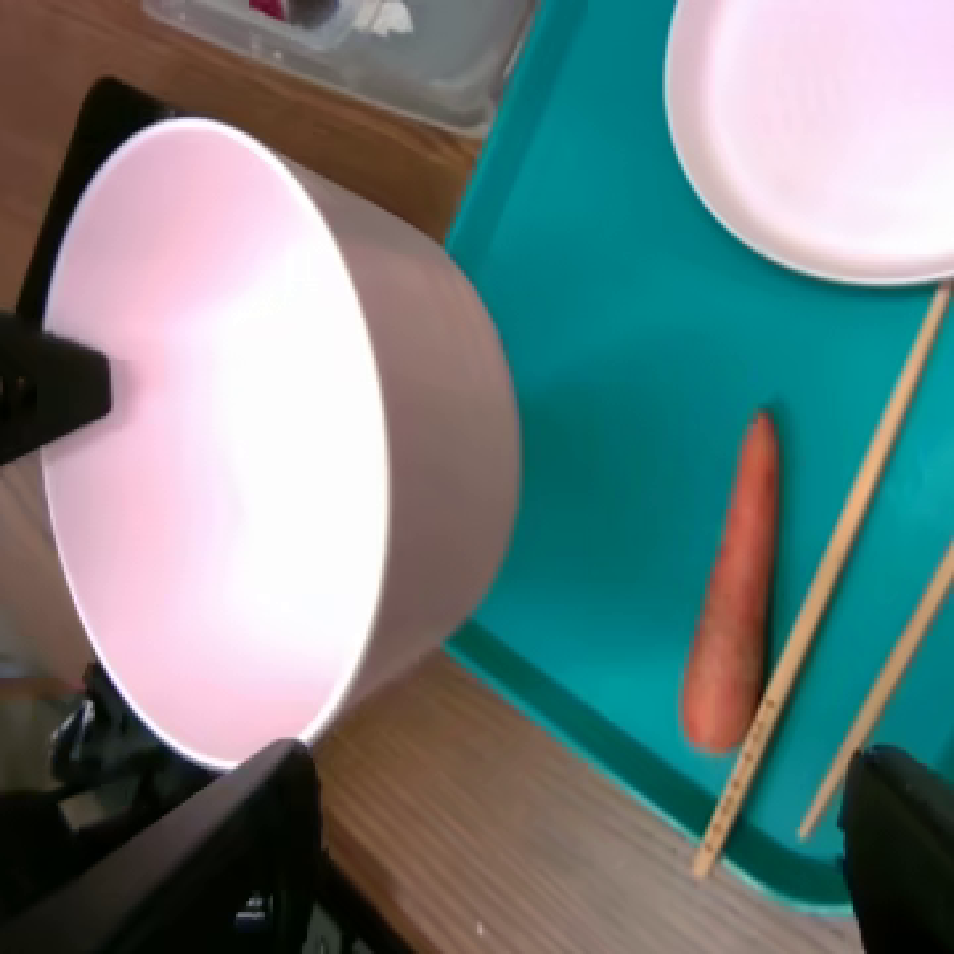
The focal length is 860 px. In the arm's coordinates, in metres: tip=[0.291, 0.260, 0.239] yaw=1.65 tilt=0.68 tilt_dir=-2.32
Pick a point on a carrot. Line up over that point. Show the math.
Carrot: at (727, 658)
Where the gripper would land: (903, 604)
Gap right in the image ≈ -0.059 m
Gap up in the image ≈ -0.021 m
Image right, in the arm's axes = (cos(yaw), sin(yaw)) = (cos(1.65), sin(1.65)) = (-0.079, 0.997)
Image up, in the arm's axes = (-sin(yaw), cos(yaw)) = (-0.997, -0.079)
Move = gap right × image right + gap up × image up = -0.059 × (-0.079, 0.997) + (-0.021) × (-0.997, -0.079) = (0.026, -0.057) m
Goal = tip + move = (0.291, 0.260) + (0.026, -0.057) = (0.317, 0.203) m
Distance to move = √(0.026² + (-0.057)²) = 0.063 m
Lined up already (within 0.02 m)? 0.063 ≥ 0.02, so no
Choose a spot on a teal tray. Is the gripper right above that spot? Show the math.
Teal tray: at (669, 332)
Where the gripper would land: (903, 604)
Gap right in the image ≈ -0.093 m
Gap up in the image ≈ 0.108 m
Image right, in the arm's axes = (cos(yaw), sin(yaw)) = (cos(1.65), sin(1.65)) = (-0.079, 0.997)
Image up, in the arm's axes = (-sin(yaw), cos(yaw)) = (-0.997, -0.079)
Move = gap right × image right + gap up × image up = -0.093 × (-0.079, 0.997) + 0.108 × (-0.997, -0.079) = (-0.100, -0.101) m
Goal = tip + move = (0.291, 0.260) + (-0.100, -0.101) = (0.191, 0.159) m
Distance to move = √((-0.100)² + (-0.101)²) = 0.142 m
Lined up (within 0.02 m)? 0.142 ≥ 0.02, so no
